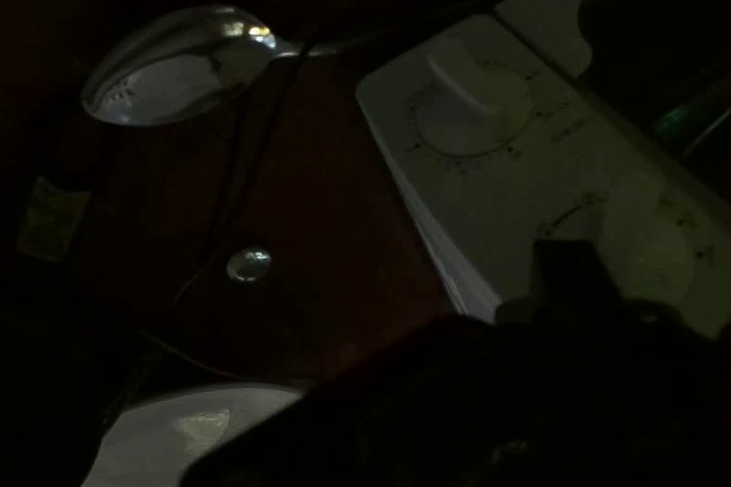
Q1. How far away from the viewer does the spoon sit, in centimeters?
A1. About 21.2 centimetres from the camera.

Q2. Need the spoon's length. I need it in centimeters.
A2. Roughly 5.9 centimetres.

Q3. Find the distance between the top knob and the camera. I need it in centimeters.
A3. Around 18.1 centimetres.

